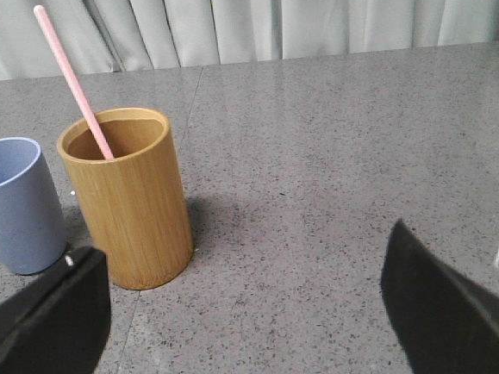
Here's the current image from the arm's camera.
you're the gripper. is the cup less than 20 cm from your fingertips? -> no
you're the gripper. is the tall bamboo cylinder less than 30 cm from your fingertips? -> yes
you're the gripper. is the salmon-pink chopstick less than 20 cm from your fingertips? -> no
